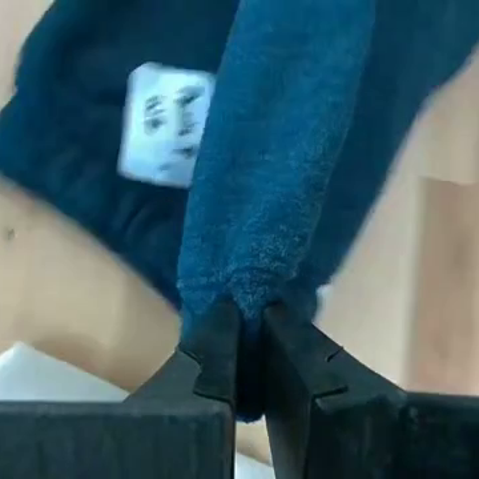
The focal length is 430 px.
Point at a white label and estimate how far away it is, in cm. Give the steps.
Location: (166, 125)
Edges: (153, 184), (174, 68)
Size in pixels = sqrt((174 - 153)**2 + (184 - 68)**2) = 118 px
Physical size ~ 5.5 cm
Depth = focal length * physical size / size in pixels = 430 * 5.5 / 118 = 20.0 cm
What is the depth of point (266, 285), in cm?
10.2
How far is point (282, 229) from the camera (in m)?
0.11
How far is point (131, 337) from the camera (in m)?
0.19
